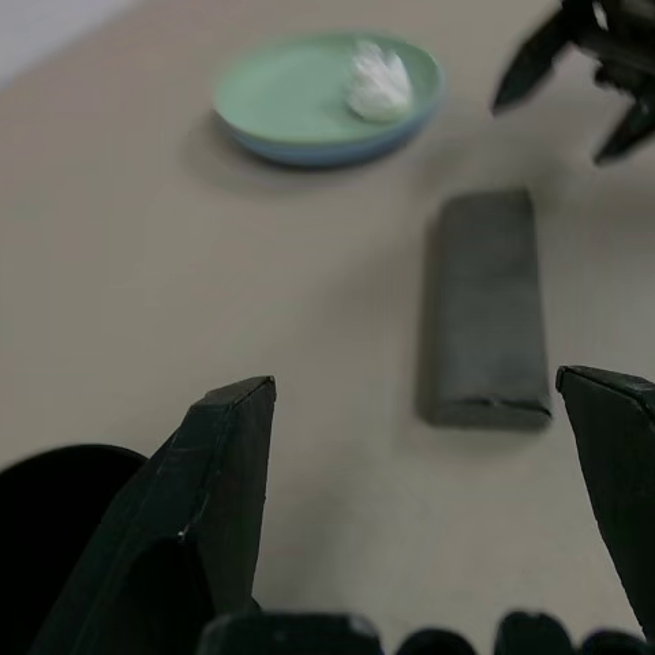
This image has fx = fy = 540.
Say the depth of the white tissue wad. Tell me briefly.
Roughly 416 millimeters.
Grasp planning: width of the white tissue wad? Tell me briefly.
Approximately 50 millimeters.
